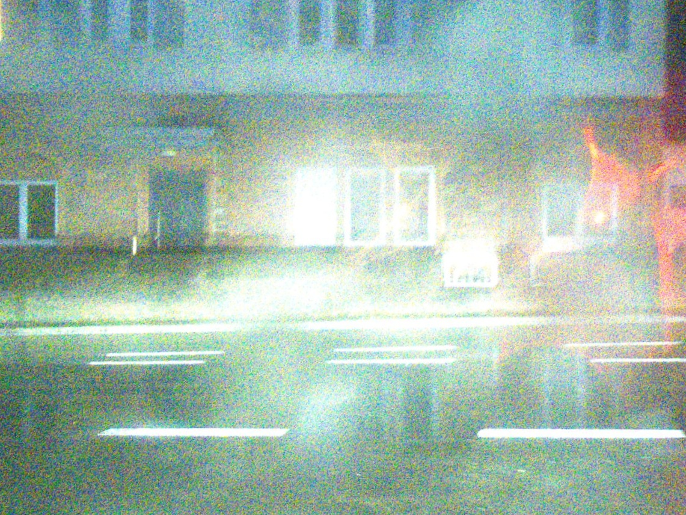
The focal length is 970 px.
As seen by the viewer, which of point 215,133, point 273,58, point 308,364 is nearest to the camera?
point 308,364

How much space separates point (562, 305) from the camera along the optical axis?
16474 mm

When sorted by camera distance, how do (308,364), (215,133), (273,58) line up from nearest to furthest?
(308,364), (215,133), (273,58)

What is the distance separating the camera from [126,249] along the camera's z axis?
1988 centimetres

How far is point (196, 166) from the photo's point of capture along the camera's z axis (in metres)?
19.9

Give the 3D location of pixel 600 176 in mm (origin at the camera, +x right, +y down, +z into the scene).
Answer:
(5214, -1562, 19497)

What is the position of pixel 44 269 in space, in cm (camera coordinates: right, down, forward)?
(-518, 20, 1706)

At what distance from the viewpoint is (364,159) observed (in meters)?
19.6

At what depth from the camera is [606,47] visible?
63.0 feet

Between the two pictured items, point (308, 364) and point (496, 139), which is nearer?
point (308, 364)

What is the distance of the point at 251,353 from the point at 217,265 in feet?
5.15

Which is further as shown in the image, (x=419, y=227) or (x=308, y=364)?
(x=419, y=227)

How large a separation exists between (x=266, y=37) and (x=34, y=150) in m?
5.23

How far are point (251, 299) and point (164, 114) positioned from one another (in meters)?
4.98

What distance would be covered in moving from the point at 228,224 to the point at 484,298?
5.78m

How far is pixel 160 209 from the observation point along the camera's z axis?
20.0m

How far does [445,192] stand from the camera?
1935 centimetres

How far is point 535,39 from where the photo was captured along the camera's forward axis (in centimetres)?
1927

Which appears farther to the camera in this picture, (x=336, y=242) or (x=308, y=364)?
(x=336, y=242)

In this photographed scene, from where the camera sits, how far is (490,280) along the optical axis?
1928cm

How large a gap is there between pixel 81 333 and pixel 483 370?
7.76m

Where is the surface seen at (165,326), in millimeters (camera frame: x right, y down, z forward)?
(-2919, 1090, 16084)

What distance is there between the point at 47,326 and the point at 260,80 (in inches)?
249
